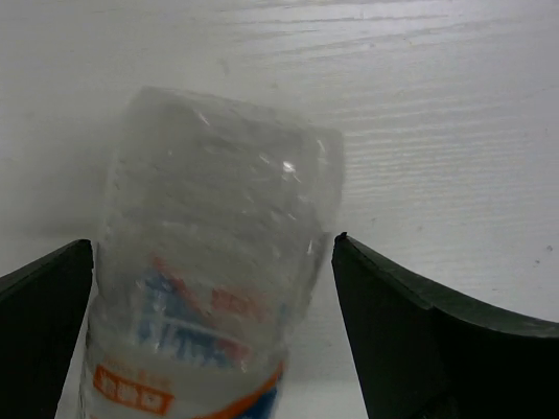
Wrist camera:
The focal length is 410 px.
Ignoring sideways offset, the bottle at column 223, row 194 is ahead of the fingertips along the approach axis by 1 cm.
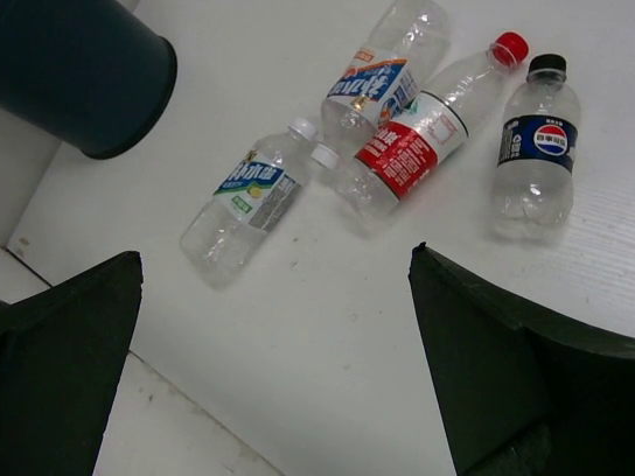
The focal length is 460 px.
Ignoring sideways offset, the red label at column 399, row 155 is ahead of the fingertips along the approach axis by 21 cm.
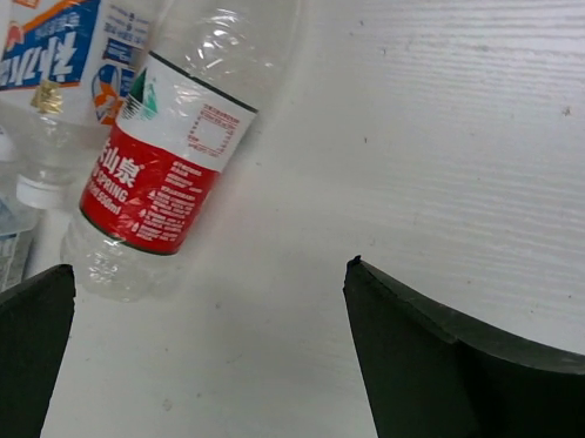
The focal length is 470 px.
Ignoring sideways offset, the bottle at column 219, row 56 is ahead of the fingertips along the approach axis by 11 cm.
